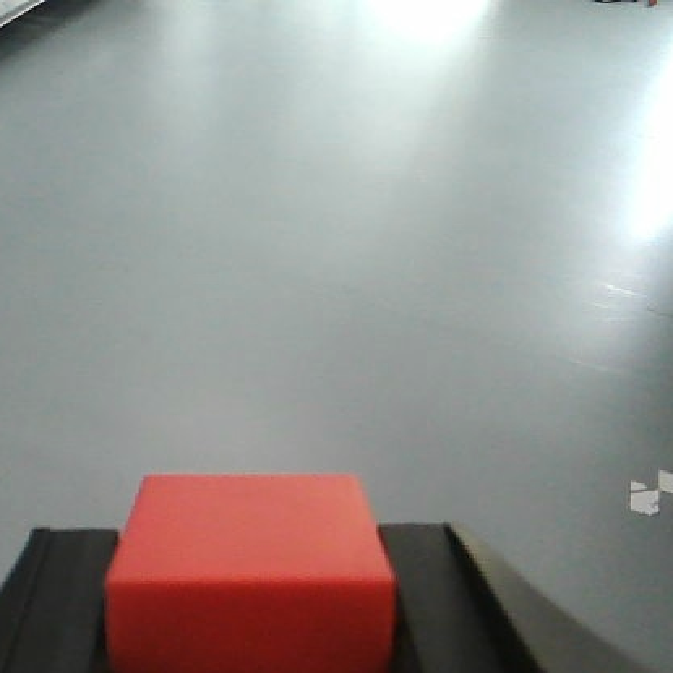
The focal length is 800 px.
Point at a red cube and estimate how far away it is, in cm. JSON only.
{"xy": [253, 587], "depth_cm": 9.6}
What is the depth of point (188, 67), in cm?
274.6
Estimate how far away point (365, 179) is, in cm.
222.4
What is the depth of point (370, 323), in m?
1.751
